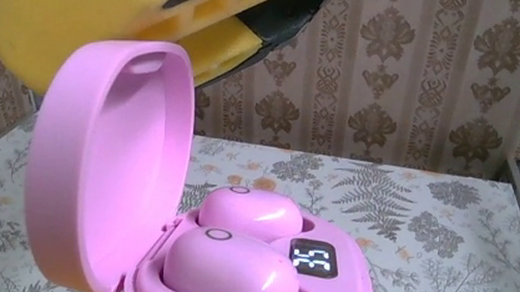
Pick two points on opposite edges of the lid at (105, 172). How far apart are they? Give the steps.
True size ~ 3.7 cm
Endpoints: (80, 289), (133, 42)
Apparent size = sqrt((133 - 80)**2 + (289 - 42)**2) = 253 px
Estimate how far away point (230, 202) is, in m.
0.096
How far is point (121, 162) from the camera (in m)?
0.093
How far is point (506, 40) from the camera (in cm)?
59.3
